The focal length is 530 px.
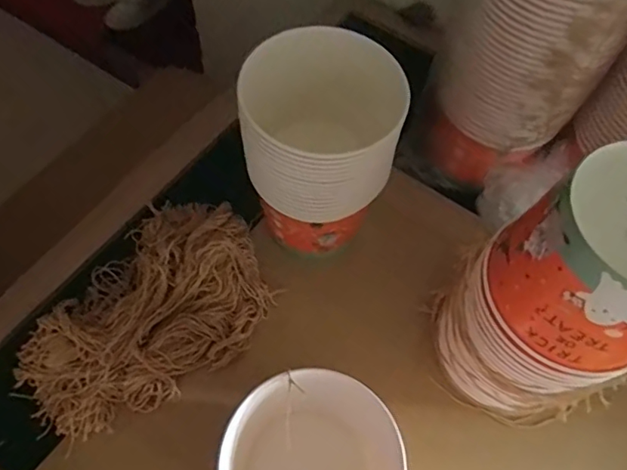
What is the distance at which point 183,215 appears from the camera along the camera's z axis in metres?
0.691

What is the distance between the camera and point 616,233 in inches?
14.52

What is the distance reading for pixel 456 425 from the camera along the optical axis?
1.952 feet

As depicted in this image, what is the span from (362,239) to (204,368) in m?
0.263

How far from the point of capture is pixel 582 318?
0.395 m

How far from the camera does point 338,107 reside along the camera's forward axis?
606mm

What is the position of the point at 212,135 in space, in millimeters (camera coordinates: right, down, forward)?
(-149, -147, 781)

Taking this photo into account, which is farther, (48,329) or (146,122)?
(146,122)

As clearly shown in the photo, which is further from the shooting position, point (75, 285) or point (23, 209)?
point (23, 209)

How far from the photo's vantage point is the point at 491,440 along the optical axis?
1.916 ft

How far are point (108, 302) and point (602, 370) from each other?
1.743ft

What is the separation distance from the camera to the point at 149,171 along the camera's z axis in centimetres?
73.0

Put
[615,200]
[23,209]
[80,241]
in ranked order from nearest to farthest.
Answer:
1. [615,200]
2. [80,241]
3. [23,209]

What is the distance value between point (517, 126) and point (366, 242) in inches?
9.26

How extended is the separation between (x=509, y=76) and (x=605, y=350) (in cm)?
29.4

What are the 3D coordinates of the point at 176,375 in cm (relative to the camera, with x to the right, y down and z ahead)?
(-15.6, 16.0, 60.2)

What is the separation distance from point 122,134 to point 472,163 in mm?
810

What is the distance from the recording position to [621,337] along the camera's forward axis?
39.4cm

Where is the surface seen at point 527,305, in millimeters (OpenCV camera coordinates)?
(176, 58, 433)

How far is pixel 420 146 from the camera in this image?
0.734 m

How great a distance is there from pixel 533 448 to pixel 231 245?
41.4 centimetres

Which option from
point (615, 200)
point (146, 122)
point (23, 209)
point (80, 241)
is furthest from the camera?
point (146, 122)

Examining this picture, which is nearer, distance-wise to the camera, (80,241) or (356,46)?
(356,46)
